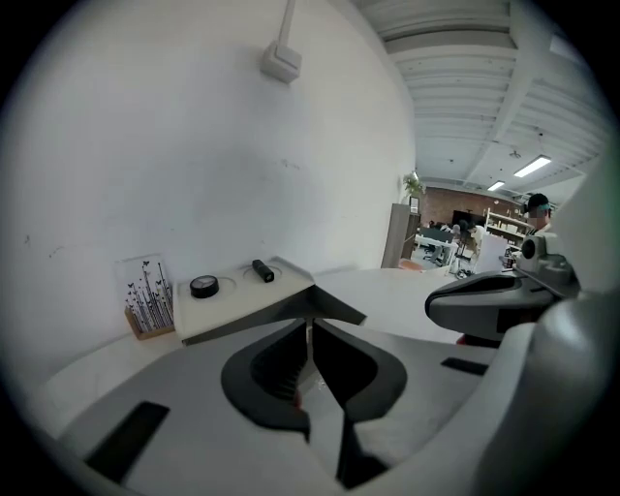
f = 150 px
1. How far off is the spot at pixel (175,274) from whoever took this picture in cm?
Around 21.5 cm.
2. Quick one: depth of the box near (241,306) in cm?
It's about 20.3 cm away.
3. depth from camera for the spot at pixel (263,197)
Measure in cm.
About 31.0 cm.
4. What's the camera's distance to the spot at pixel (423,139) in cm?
Estimated at 189.5 cm.
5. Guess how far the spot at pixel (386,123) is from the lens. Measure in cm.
Depth: 66.2 cm.
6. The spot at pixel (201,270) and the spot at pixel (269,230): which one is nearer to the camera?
The spot at pixel (201,270), it seems.
